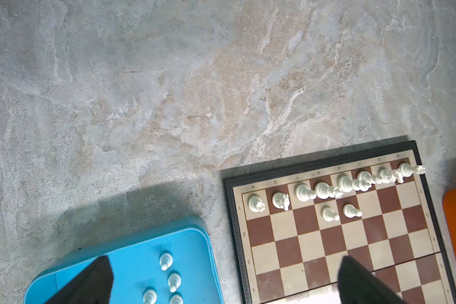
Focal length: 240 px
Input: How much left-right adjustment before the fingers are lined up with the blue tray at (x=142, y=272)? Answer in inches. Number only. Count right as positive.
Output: -3.9
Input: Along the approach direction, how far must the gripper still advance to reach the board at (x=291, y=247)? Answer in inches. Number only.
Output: 5.7
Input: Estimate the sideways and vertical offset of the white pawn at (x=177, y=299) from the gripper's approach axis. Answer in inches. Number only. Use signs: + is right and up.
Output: [-2.2, -8.2]
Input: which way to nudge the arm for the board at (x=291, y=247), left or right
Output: right
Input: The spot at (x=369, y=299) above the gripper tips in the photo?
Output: no
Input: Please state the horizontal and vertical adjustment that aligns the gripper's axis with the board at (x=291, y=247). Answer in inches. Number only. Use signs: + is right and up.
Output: [3.4, -6.7]
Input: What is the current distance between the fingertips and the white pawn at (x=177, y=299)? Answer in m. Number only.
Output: 0.242
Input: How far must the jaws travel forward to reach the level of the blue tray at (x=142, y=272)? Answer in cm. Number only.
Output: 12.7
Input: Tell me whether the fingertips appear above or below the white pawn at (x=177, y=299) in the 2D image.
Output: above
